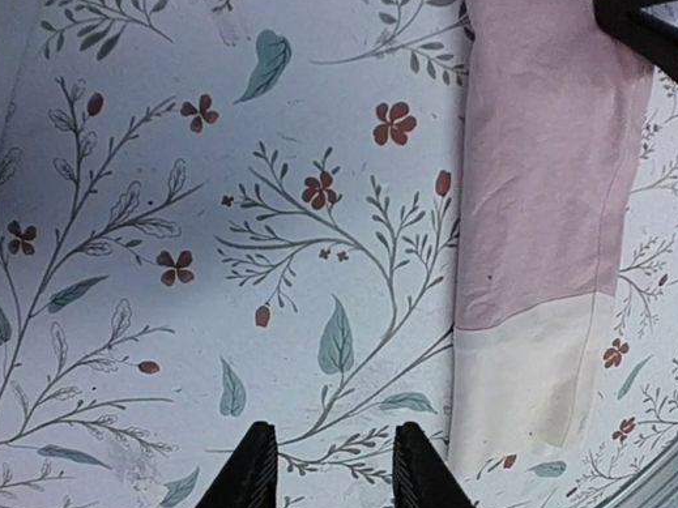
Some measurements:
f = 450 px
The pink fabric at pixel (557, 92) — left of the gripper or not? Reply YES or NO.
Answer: NO.
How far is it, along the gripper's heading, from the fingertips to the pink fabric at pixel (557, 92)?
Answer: 103mm in the pointing direction.
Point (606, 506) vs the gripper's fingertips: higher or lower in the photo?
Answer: In the photo, point (606, 506) appears lower than the gripper's fingertips.
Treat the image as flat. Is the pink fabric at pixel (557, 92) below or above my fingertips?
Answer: The pink fabric at pixel (557, 92) appears above the fingertips in the image.
